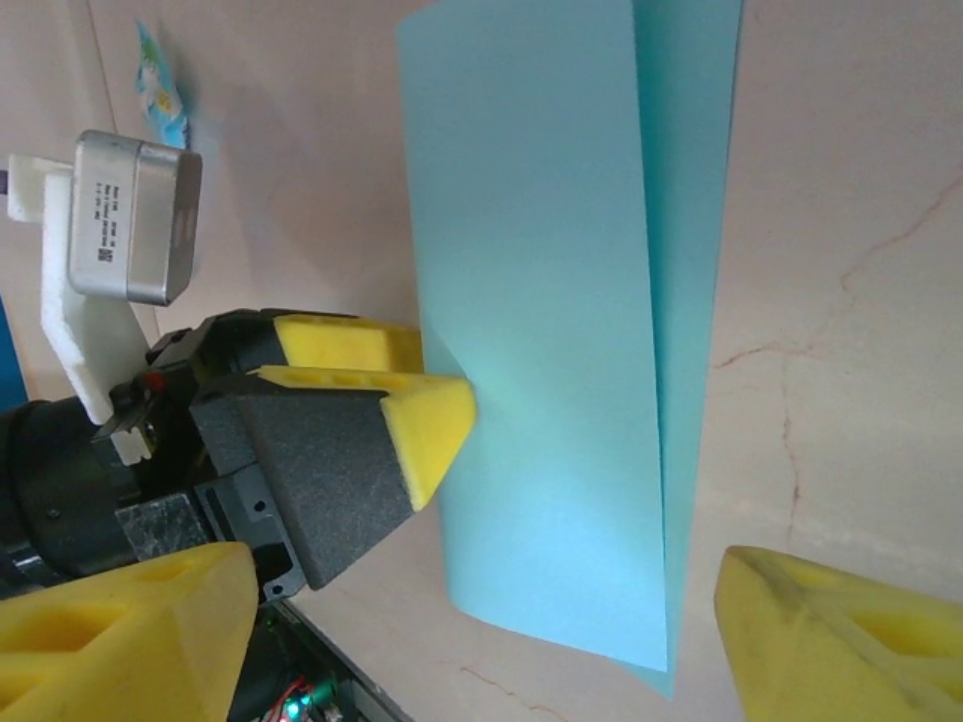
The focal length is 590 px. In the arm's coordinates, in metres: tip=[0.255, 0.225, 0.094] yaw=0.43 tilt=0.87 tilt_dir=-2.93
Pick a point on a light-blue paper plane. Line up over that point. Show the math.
Light-blue paper plane: at (566, 251)
Spot straight below the gripper: (741, 435)
Error right in the image ≈ -0.050 m
Error up in the image ≈ 0.042 m
Image right, in the arm's axes = (cos(yaw), sin(yaw)) = (cos(0.43), sin(0.43)) = (0.909, 0.417)
Image up, in the arm's axes = (-sin(yaw), cos(yaw)) = (-0.417, 0.909)
Move = error right · image right + error up · image up = -0.050 · (0.909, 0.417) + 0.042 · (-0.417, 0.909) = (-0.063, 0.017) m
Goal = tip + move = (0.255, 0.225) + (-0.063, 0.017) = (0.192, 0.242) m
Distance to move = √((-0.063)² + 0.017²) = 0.065 m
Lined up before the move (within 0.02 m)? 0.065 ≥ 0.02, so no
